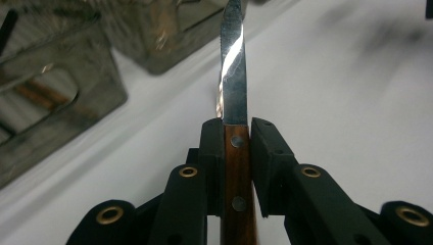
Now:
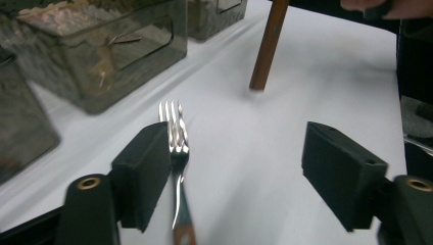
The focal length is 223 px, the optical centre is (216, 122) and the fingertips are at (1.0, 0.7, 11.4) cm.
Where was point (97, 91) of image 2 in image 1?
[158, 52]
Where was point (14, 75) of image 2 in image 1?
[98, 32]
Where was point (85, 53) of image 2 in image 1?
[154, 13]
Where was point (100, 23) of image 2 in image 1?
out of view
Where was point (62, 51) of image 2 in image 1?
[135, 10]
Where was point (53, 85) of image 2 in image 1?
[120, 43]
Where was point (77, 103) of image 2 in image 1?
[140, 63]
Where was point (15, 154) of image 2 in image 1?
[93, 107]
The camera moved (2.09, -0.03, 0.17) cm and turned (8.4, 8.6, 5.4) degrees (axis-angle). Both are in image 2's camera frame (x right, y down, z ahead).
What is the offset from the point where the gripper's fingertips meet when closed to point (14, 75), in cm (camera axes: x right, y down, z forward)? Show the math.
In image 1: (98, 32)
Lens distortion: small
Corrected for the turn = (98, 32) rotated by (-8.4, -8.6, -5.4) degrees = (51, 75)
Shift in x = 51 - 14 = 37 px
Pixels from centre = 51 - 216 = -165 px
Depth = (focal length · move right - pixels from centre · move ahead) / shift = (223 · 2.09 - (-165) · 0.17) / 37 = (466.07 - (-28.05)) / 37 = 494.12 / 37 = 13.4 cm
Right of the camera ≈ -12.3 cm
Down from the camera ≈ -2.9 cm
Offset = (right, down, depth) - fingertips = (-12.3, -2.9, 13.4) - (1.0, 0.7, 11.4) = (-13.3, -3.6, 2.0) cm
Between the fingers? no
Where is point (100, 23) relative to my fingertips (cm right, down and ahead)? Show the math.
In image 1: out of view, so can't triangulate
Estimated depth ≈ 16.8 cm
Right of the camera ≈ -8.9 cm
Down from the camera ≈ -7.5 cm
Offset = (right, down, depth) - fingertips = (-8.9, -7.5, 16.8) - (1.0, 0.7, 11.4) = (-9.9, -8.2, 5.4) cm
Between the fingers? no
